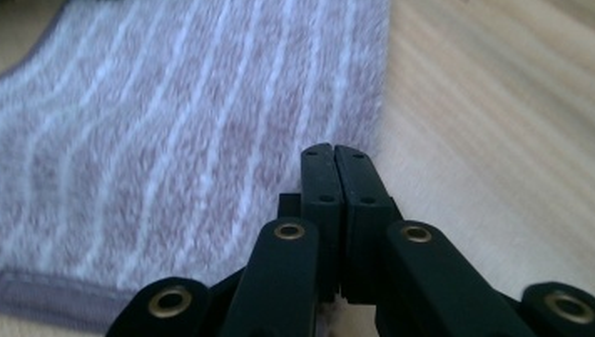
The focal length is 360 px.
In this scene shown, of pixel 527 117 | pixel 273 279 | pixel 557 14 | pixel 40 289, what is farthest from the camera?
pixel 557 14

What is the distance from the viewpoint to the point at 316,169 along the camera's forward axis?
9.0cm

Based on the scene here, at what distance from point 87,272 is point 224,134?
0.196 feet

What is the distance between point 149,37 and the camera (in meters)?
0.147

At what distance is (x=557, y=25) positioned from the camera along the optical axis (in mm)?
146

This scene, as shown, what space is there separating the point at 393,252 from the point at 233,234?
0.157 feet

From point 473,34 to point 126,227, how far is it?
15.0 centimetres

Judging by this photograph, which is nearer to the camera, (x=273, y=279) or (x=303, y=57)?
(x=273, y=279)

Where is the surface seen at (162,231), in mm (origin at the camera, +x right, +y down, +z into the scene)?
(-42, 20, 114)

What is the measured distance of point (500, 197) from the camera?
0.375ft

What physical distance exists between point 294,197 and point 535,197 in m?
0.080

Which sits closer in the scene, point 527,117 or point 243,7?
point 527,117

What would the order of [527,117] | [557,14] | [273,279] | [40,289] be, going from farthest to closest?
[557,14] > [527,117] > [40,289] > [273,279]

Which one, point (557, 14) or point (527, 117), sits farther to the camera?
point (557, 14)

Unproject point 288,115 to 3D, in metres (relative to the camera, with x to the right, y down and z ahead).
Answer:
(-0.003, -0.018, 0.124)

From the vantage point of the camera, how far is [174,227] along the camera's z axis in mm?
114

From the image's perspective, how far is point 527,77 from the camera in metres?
0.135

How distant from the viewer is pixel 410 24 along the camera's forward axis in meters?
0.153

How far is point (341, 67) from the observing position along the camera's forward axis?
141 mm

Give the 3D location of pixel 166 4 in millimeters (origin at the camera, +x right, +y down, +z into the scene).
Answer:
(-56, -71, 155)

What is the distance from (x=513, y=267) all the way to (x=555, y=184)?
0.108 feet

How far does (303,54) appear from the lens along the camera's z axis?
0.469 feet

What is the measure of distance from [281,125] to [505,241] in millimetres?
77
